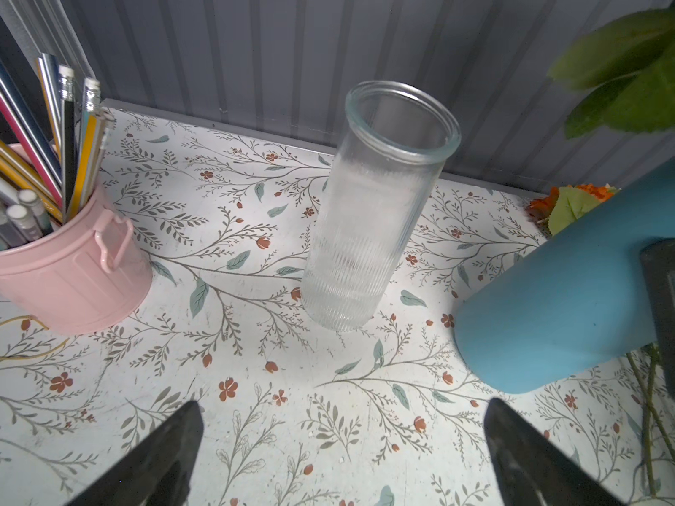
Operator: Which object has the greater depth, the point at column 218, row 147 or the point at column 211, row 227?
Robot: The point at column 218, row 147.
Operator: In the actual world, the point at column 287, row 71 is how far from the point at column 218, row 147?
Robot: 14.1 cm.
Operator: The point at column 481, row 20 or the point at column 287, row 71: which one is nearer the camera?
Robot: The point at column 481, row 20.
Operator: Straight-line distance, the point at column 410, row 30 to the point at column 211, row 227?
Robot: 33.5 cm.
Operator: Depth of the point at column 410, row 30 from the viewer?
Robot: 35.5 cm.
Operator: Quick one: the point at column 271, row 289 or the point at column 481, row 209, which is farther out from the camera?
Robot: The point at column 481, row 209.
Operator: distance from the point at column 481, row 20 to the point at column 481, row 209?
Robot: 22.9 cm.
